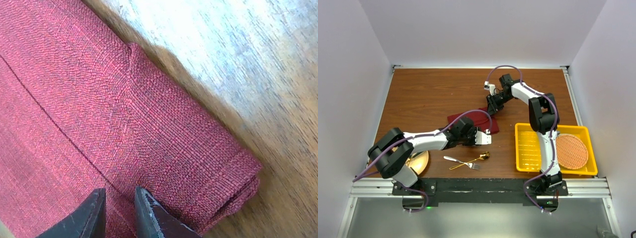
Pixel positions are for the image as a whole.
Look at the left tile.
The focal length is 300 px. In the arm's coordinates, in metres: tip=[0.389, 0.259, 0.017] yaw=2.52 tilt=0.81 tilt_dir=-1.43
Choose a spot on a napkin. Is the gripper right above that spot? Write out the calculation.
Napkin: pixel (64, 101)
Where the gripper would land: (120, 194)
Error right in the image ~ -0.037 m
Error up in the image ~ 0.043 m
Image right, in the arm's axes = (cos(yaw), sin(yaw)) = (cos(2.52), sin(2.52)) = (-0.813, 0.582)
Image up, in the arm's axes = (-sin(yaw), cos(yaw)) = (-0.582, -0.813)
Move = error right * image right + error up * image up = -0.037 * (-0.813, 0.582) + 0.043 * (-0.582, -0.813) = (0.005, -0.056) m
Target = tip + move = (0.389, 0.259) + (0.005, -0.056) = (0.394, 0.203) m
Distance to move = sqrt(0.005**2 + (-0.056)**2) = 0.056 m
Lined up (within 0.02 m)? 0.056 >= 0.02, so no
